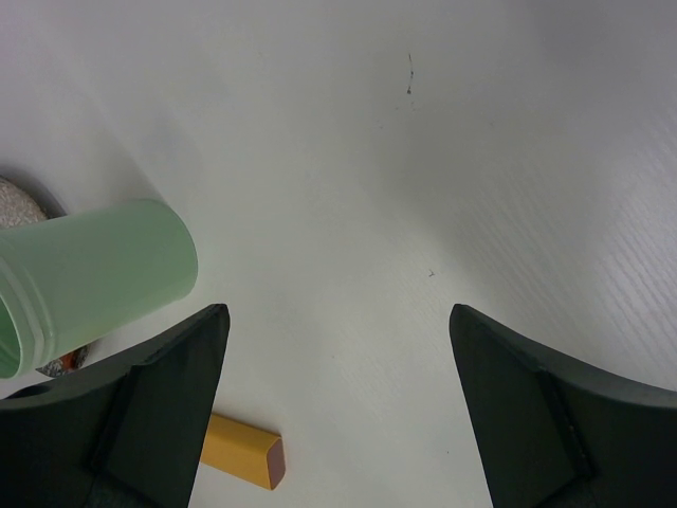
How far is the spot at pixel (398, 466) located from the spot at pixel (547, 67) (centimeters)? 31.9 cm
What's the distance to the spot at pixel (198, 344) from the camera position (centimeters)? 11.8 cm
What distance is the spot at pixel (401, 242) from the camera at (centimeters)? 29.3 cm
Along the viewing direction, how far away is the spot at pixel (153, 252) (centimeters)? 35.6 cm
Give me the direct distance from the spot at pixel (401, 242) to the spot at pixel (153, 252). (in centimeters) 21.4 cm
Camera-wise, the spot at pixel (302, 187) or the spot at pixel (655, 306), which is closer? the spot at pixel (655, 306)
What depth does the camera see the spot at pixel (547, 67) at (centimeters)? 22.4 cm
